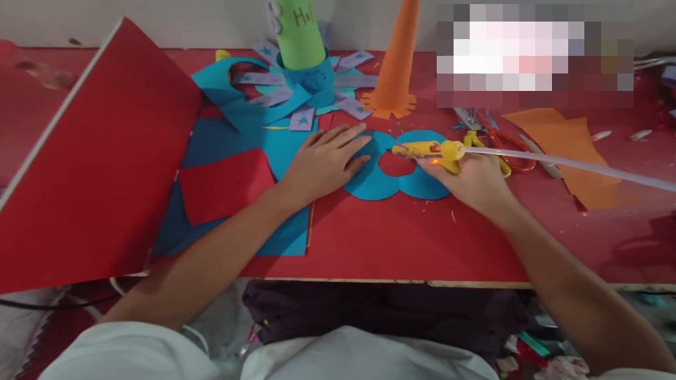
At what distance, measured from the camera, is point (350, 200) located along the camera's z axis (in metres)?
0.316

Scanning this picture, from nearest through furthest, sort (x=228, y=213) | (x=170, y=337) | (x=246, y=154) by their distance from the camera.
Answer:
(x=170, y=337) < (x=228, y=213) < (x=246, y=154)

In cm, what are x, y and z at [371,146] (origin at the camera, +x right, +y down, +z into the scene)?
(5.5, -9.2, 34.4)

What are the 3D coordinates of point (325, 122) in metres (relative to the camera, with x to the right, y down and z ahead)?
(-0.019, -0.156, 0.377)

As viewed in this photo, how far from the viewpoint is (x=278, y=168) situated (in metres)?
0.350

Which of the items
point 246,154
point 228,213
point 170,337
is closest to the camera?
point 170,337

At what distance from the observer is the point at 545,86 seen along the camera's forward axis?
49.8cm

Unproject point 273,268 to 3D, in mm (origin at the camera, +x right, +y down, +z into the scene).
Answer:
(-86, 141, 297)

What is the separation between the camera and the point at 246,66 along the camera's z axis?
45.0 centimetres

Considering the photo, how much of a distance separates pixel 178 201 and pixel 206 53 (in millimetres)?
416

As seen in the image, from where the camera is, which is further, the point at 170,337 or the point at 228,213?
the point at 228,213

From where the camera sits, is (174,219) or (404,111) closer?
(174,219)

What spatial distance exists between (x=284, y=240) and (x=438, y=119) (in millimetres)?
366

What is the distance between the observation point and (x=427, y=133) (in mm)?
349

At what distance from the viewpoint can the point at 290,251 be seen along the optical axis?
0.301 m

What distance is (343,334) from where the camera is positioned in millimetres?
314

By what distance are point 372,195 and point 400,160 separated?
0.091 meters

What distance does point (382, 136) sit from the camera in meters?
0.354

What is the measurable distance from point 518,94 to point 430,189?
544 millimetres

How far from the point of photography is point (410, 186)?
1.042ft

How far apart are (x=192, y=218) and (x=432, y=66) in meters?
0.543

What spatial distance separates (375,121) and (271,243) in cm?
30.9
